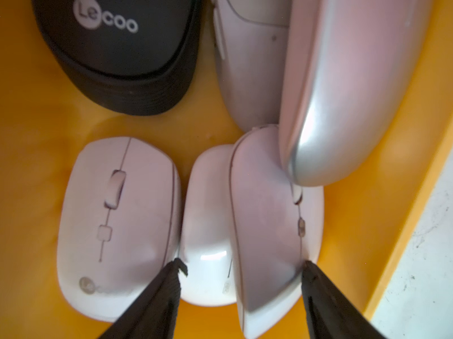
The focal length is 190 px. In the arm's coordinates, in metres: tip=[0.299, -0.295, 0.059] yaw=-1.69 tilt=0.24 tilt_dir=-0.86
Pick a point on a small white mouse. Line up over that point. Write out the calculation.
Small white mouse: at (278, 210)
Spot straight below the gripper: (240, 273)
Error right in the picture ≈ 0.016 m
Error up in the picture ≈ 0.035 m
Picture right, in the arm's axes = (cos(yaw), sin(yaw)) = (cos(-1.69), sin(-1.69)) = (-0.119, -0.993)
Picture up, in the arm's axes = (-sin(yaw), cos(yaw)) = (0.993, -0.119)
Move = error right * picture right + error up * picture up = 0.016 * (-0.119, -0.993) + 0.035 * (0.993, -0.119) = (0.033, -0.020) m
New position = tip + move = (0.299, -0.295) + (0.033, -0.020) = (0.332, -0.315) m
Length of the move = sqrt(0.033^2 + (-0.020)^2) = 0.039 m
Lined up before moving (within 0.02 m)? 0.039 >= 0.02, so no
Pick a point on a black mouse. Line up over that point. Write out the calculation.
Black mouse: at (123, 46)
Spot straight below the gripper: (240, 273)
Error right in the picture ≈ -0.044 m
Error up in the picture ≈ 0.096 m
Picture right, in the arm's axes = (cos(yaw), sin(yaw)) = (cos(-1.69), sin(-1.69)) = (-0.119, -0.993)
Picture up, in the arm's axes = (-sin(yaw), cos(yaw)) = (0.993, -0.119)
Move = error right * picture right + error up * picture up = -0.044 * (-0.119, -0.993) + 0.096 * (0.993, -0.119) = (0.101, 0.032) m
New position = tip + move = (0.299, -0.295) + (0.101, 0.032) = (0.400, -0.263) m
Length of the move = sqrt(0.101^2 + 0.032^2) = 0.106 m
Lined up before moving (within 0.02 m)? 0.106 >= 0.02, so no
